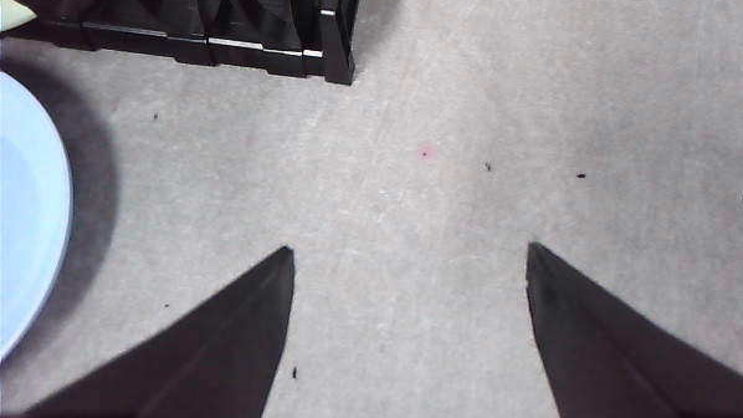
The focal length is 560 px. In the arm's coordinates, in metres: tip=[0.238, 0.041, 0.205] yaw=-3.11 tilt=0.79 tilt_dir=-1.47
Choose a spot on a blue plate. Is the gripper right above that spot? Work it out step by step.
Blue plate: at (34, 164)
Going straight down, the gripper lands at: (427, 331)
Error right in the image ≈ -0.214 m
Error up in the image ≈ 0.082 m
Image right, in the arm's axes = (cos(yaw), sin(yaw)) = (cos(-3.11), sin(-3.11)) = (-1.000, -0.032)
Image up, in the arm's axes = (-sin(yaw), cos(yaw)) = (0.032, -1.000)
Move = error right * image right + error up * image up = -0.214 * (-1.000, -0.032) + 0.082 * (0.032, -1.000) = (0.217, -0.075) m
Goal = tip + move = (0.238, 0.041) + (0.217, -0.075) = (0.455, -0.034) m
Length of the move = sqrt(0.217^2 + (-0.075)^2) = 0.230 m
Lined up (within 0.02 m)? 0.230 >= 0.02, so no
